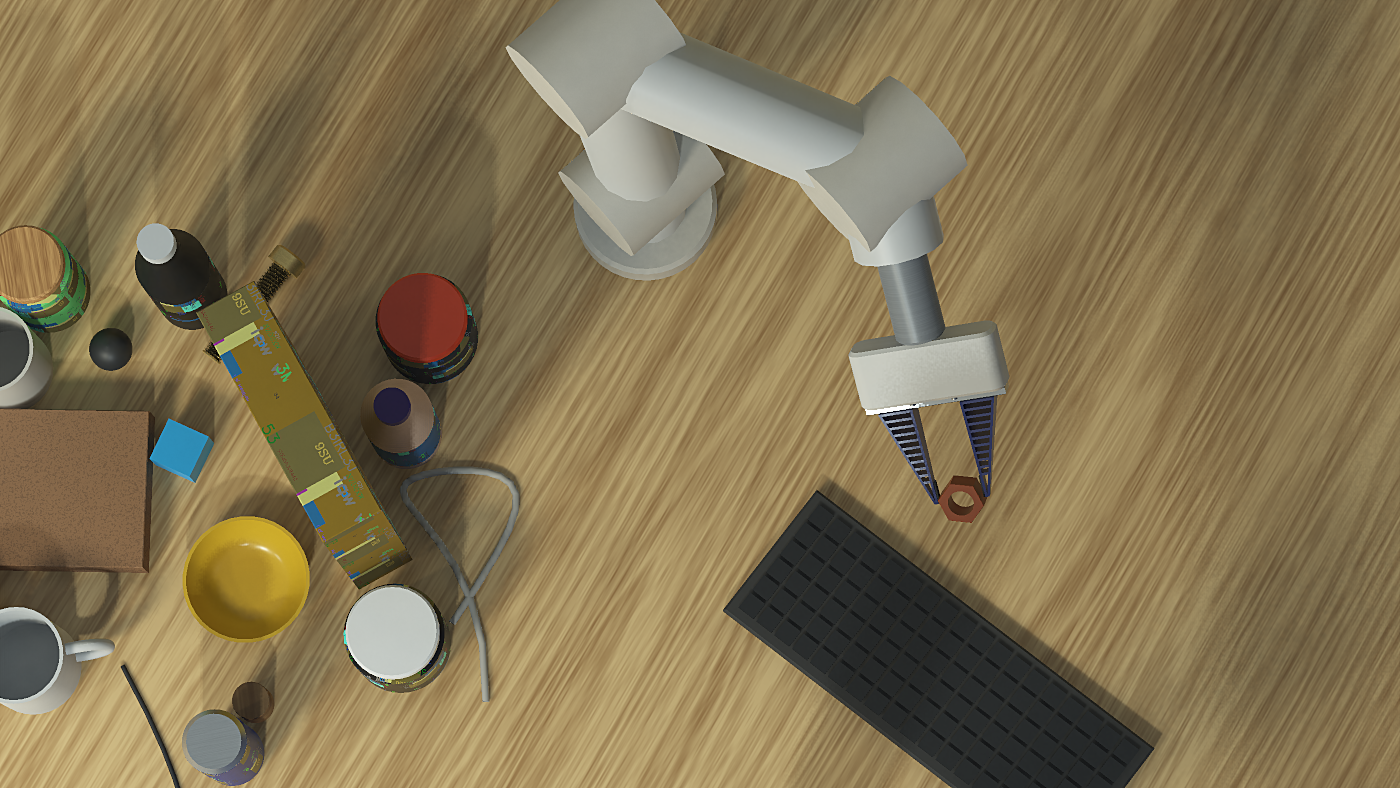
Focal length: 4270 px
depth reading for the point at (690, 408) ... 365 centimeters.
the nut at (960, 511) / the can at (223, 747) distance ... 63 centimeters.
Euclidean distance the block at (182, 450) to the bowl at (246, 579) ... 12 centimeters.
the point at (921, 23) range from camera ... 370 centimeters.
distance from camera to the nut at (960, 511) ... 339 centimeters.
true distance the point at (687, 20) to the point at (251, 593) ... 62 centimeters.
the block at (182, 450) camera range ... 361 centimeters.
